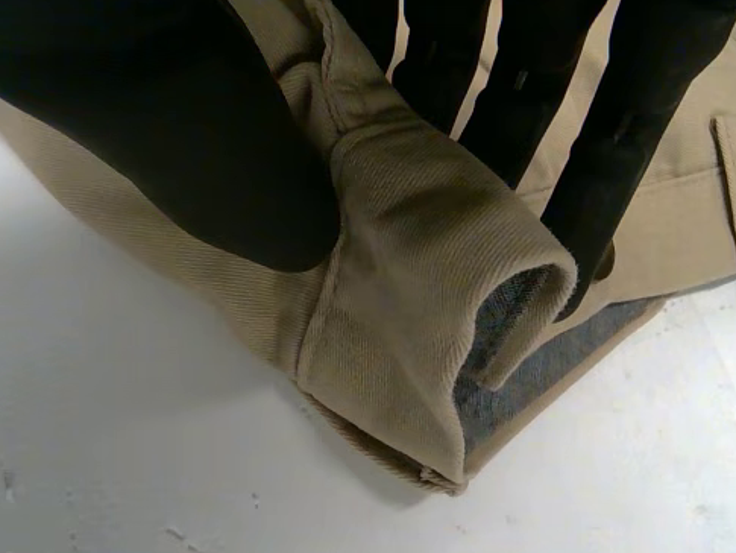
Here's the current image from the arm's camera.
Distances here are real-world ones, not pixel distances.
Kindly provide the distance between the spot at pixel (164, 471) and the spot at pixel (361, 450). 0.042 m
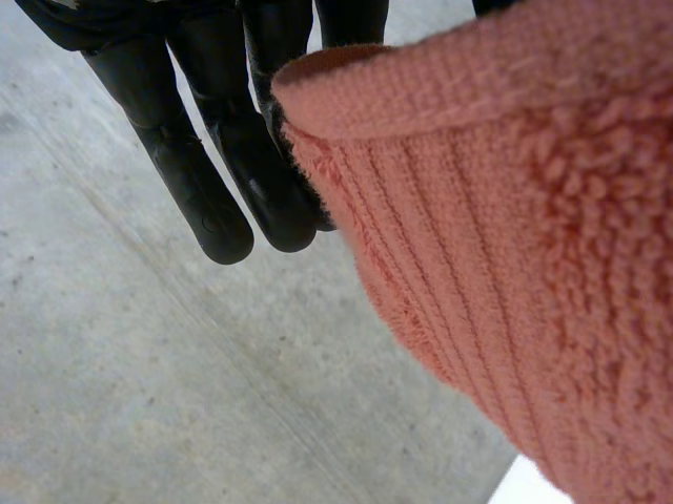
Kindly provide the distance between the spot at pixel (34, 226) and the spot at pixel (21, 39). 0.419 m
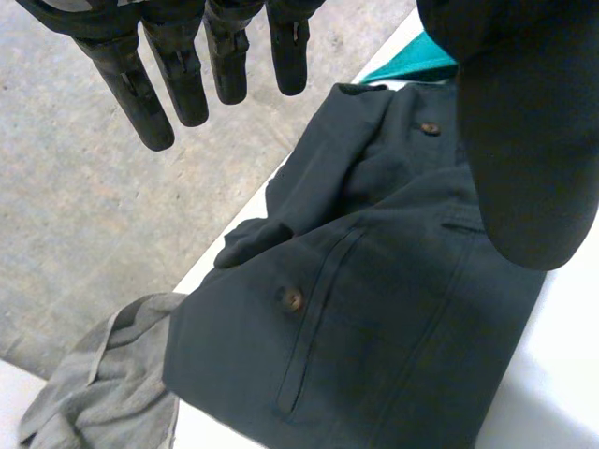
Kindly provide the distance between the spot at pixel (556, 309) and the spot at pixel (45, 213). 0.637 m
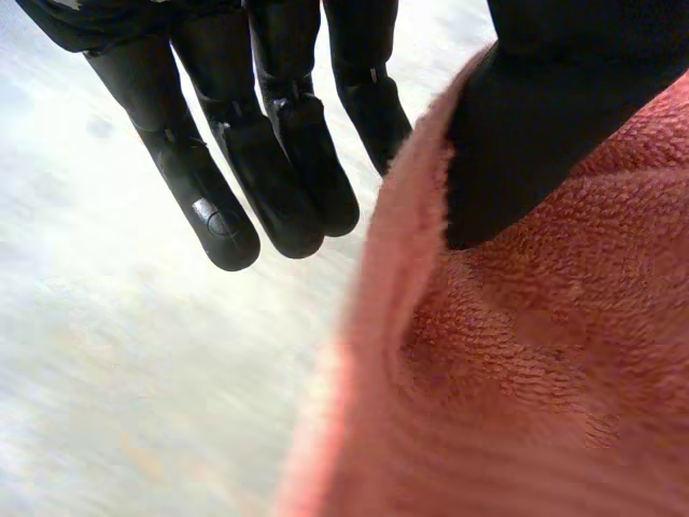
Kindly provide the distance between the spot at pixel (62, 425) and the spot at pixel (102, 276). 0.204 m
